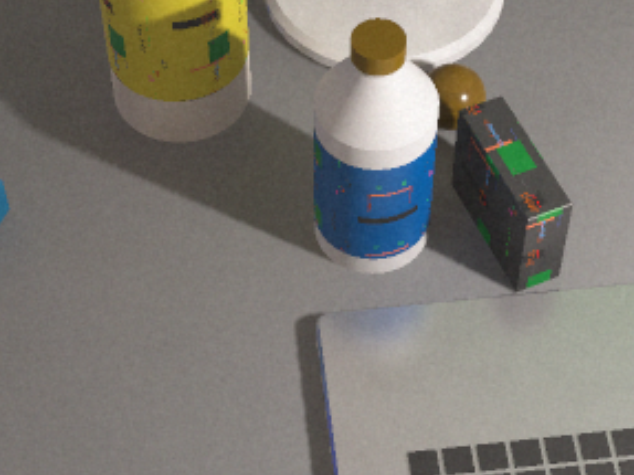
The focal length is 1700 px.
Camera-to-box @ 511,193 range? Reply in plain English.
Answer: Depth: 96.1 centimetres.
At what distance from the camera does the surface at 562,367 appear? Reply in plain English.
Answer: It's about 96.6 centimetres away.
How far back from the lens is the surface at 524,213? Reply in plain English.
Answer: 95.3 centimetres from the camera.
What distance is there between the box @ 511,193 and the surface at 440,87? Reply in plain English.
Answer: 11.8 centimetres or so.
What is the direct line distance between the surface at 562,367 and the surface at 524,213? Reply in plain English.
Answer: Around 9.2 centimetres, point to point.
For this image, determine the depth of the surface at 582,310. Reply in plain English.
Answer: Around 98.8 centimetres.
Between the surface at 582,310 and the surface at 630,447, what's the distance? Reply in plain English.
Answer: Estimated: 9.2 centimetres.
In this photo, does the surface at 440,87 lie less than 50 centimetres from the point the shot was taken from? (Y/N)
Answer: N
